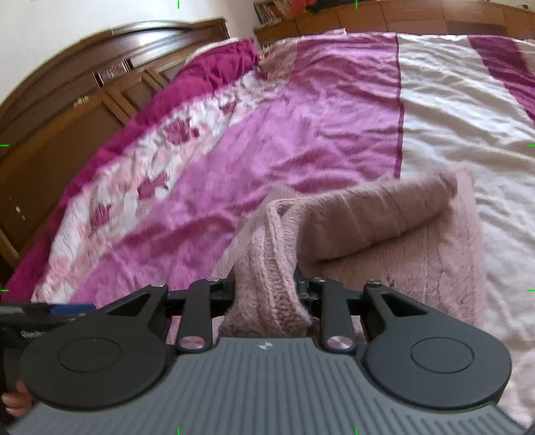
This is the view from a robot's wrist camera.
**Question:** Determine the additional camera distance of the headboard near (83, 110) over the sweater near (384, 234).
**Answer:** My estimate is 616 millimetres.

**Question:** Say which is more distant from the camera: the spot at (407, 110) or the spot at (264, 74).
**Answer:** I'd go with the spot at (264, 74).

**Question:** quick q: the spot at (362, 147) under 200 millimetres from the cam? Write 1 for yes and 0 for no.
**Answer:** 0

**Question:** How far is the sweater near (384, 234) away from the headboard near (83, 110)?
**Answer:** Best guess: 1151 millimetres.

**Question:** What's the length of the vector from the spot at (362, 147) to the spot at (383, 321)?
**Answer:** About 358 millimetres apart.

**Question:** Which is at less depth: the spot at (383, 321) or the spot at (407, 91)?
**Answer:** Closer: the spot at (383, 321)

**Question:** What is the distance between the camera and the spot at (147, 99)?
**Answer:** It's 1024 millimetres away.

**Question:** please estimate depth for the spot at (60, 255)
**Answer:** Close to 403 millimetres.

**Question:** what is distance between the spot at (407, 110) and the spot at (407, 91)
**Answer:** Looks like 97 millimetres.

